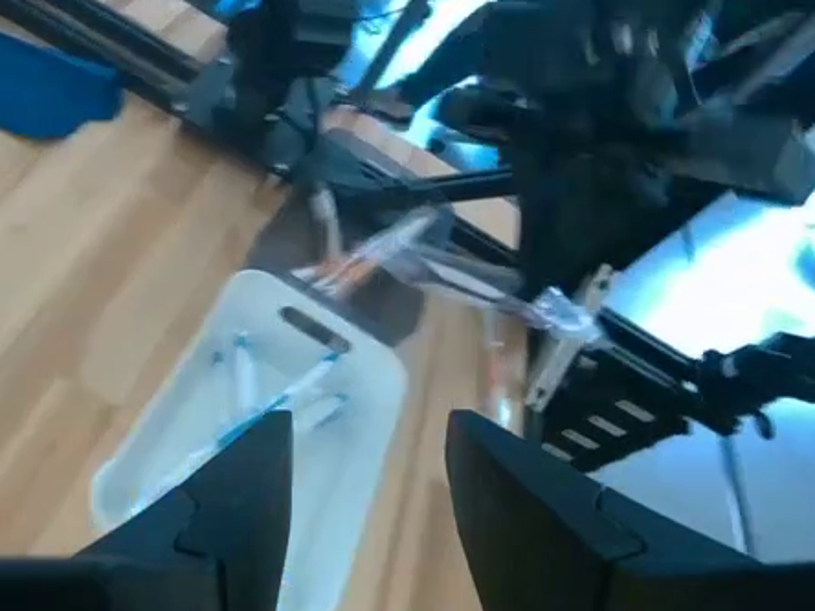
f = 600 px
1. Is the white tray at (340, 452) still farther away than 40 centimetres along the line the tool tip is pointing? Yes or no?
No.
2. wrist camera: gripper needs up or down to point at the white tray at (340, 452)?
down
